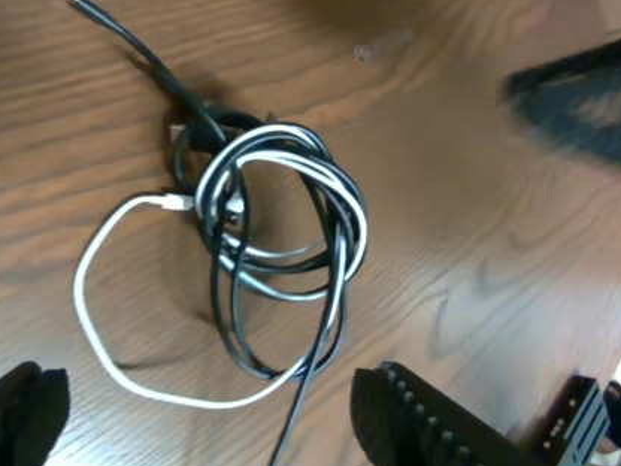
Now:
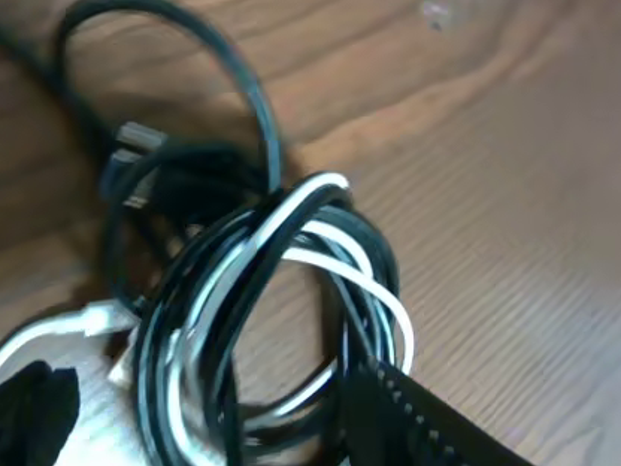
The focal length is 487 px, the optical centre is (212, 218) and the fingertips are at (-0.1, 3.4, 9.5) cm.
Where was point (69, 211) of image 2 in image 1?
[151, 144]
